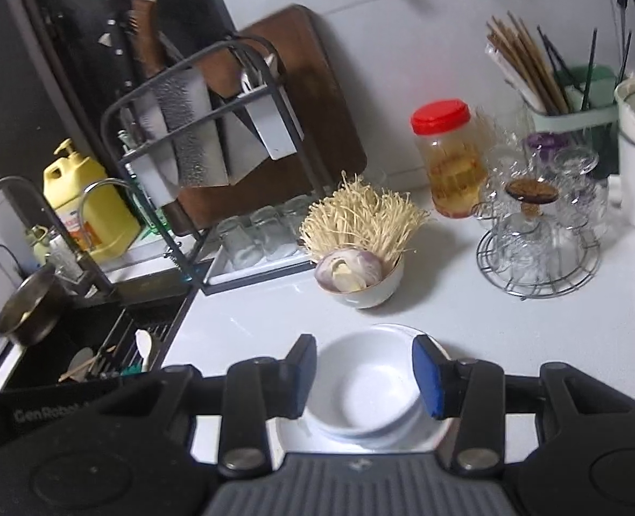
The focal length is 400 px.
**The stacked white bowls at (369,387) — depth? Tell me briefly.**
From the viewpoint of this photo, the stacked white bowls at (369,387) is 0.389 m away.

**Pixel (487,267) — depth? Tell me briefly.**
From the viewpoint of this photo, pixel (487,267) is 0.497 m away.

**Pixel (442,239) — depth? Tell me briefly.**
From the viewpoint of this photo, pixel (442,239) is 0.581 m away.

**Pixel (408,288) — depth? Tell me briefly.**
From the viewpoint of this photo, pixel (408,288) is 0.535 m away.

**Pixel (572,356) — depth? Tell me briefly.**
From the viewpoint of this photo, pixel (572,356) is 0.347 m away.

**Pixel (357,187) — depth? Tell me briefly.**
From the viewpoint of this photo, pixel (357,187) is 0.551 m away.

